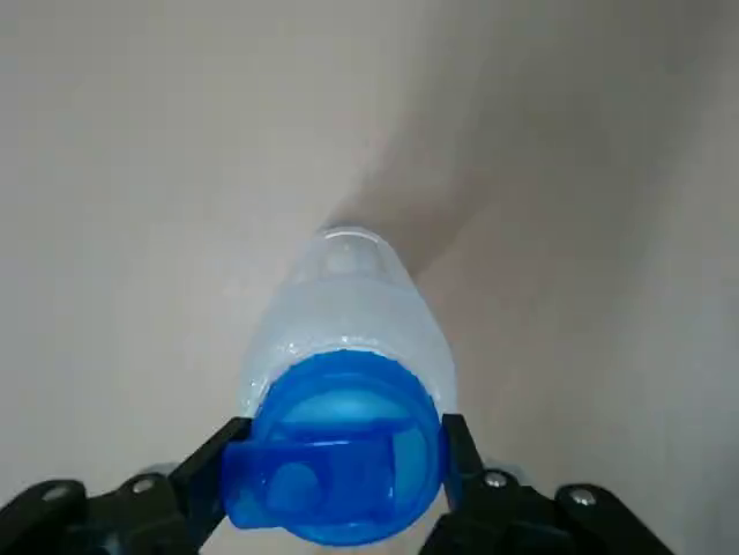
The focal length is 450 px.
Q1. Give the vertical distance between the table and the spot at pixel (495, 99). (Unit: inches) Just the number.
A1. 0.0

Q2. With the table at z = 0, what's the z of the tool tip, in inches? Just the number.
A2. 9.7

